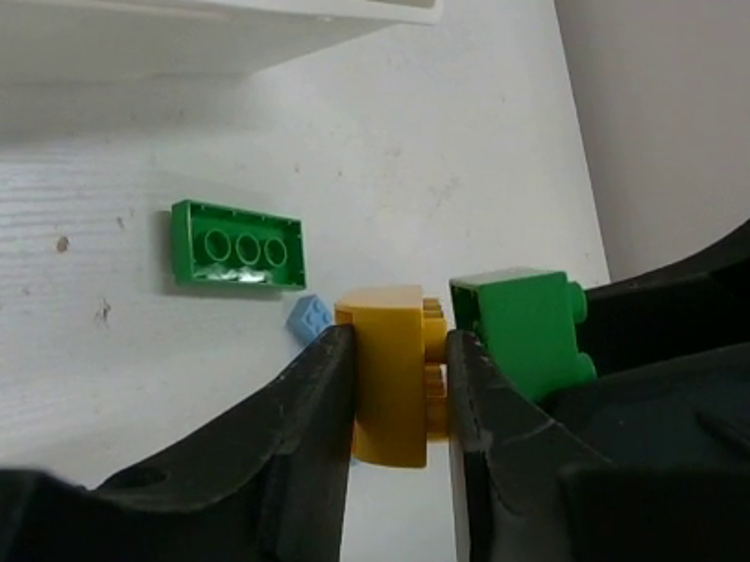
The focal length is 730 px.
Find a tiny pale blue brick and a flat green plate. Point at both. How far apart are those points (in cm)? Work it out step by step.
Tiny pale blue brick: at (307, 313), depth ~ 32.4 cm
Flat green plate: at (237, 246), depth ~ 29.0 cm
Offset across the image ~ 3.6 cm
Depth offset = 32.4 - 29.0 = 3.4 cm
Straight-line distance = sqrt(offset across the image**2 + depth offset**2) = sqrt(3.6**2 + 3.4**2) = 5.0 cm
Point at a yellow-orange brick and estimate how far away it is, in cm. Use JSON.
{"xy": [390, 376], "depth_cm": 14.4}
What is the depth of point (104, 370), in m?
0.24
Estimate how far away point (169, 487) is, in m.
0.07
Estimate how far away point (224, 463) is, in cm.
8.0
